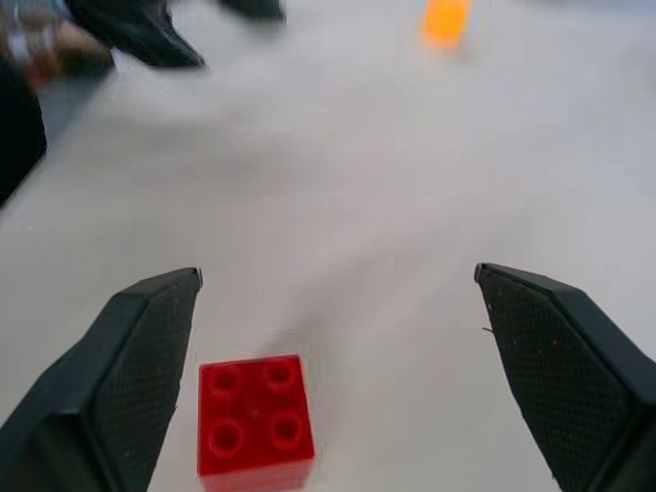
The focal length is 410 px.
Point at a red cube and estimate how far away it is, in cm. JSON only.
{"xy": [256, 446], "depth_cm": 10.9}
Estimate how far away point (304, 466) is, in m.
0.115
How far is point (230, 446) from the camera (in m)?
0.110
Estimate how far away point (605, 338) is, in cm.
6.4
